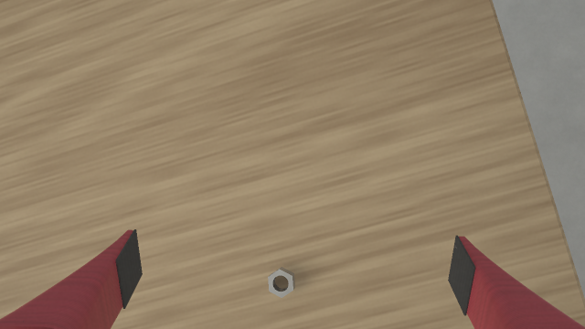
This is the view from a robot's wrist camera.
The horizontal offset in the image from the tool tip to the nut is 0.9cm left.
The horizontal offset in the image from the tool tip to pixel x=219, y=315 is 4.1cm left.
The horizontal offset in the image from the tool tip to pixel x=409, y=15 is 5.8cm right.
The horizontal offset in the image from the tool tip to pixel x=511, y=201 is 10.6cm right.
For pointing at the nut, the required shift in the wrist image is down.
